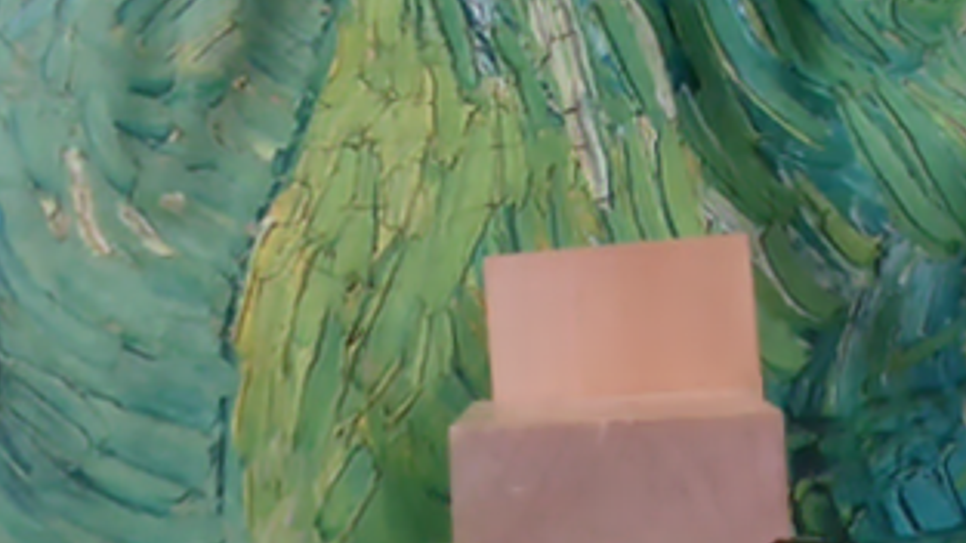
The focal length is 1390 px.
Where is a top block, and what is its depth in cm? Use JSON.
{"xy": [621, 319], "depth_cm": 29.5}
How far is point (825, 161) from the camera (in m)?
0.342
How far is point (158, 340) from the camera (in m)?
0.345
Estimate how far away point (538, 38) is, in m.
0.359
